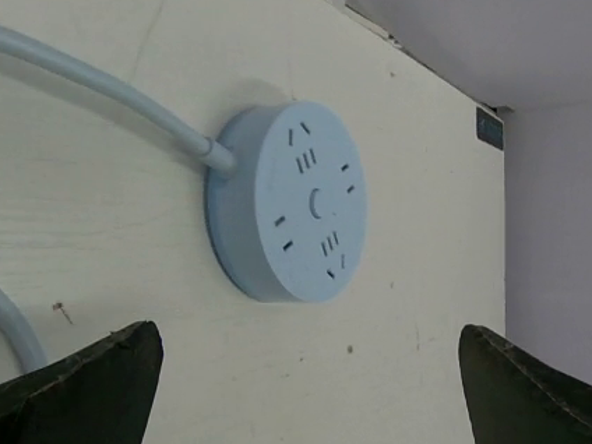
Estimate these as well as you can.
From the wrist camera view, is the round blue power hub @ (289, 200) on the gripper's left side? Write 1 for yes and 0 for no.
1
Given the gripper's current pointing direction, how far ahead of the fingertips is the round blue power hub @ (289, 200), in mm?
107 millimeters
